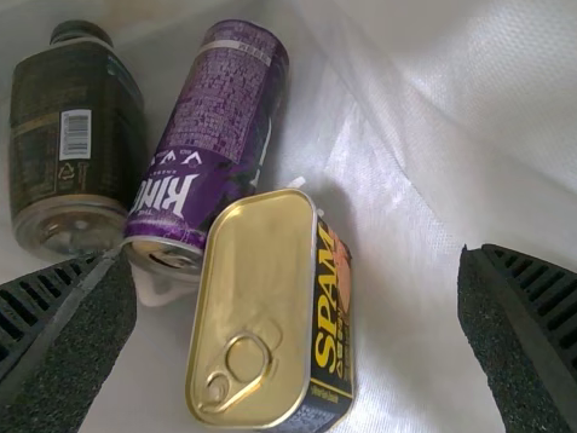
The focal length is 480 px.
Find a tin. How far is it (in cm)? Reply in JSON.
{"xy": [270, 359], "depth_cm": 18.6}
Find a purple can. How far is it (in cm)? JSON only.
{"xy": [205, 166], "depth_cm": 23.6}
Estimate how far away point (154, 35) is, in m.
0.359
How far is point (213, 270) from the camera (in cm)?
21.1
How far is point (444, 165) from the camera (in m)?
0.273
